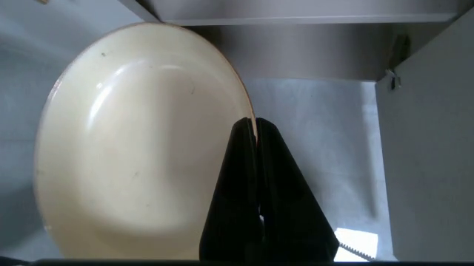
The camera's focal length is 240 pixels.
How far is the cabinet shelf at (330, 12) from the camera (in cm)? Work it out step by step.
Real size ~ 40.9 cm
Edge pixels: (156, 12), (457, 12)
Size in the image = 457 - 156 = 301 px
Distance = focal length * real size / size in the image = 240 * 40.9 / 301 = 32.6 cm
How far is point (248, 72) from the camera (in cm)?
64.9
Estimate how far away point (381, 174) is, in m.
0.655
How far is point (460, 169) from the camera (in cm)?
28.1
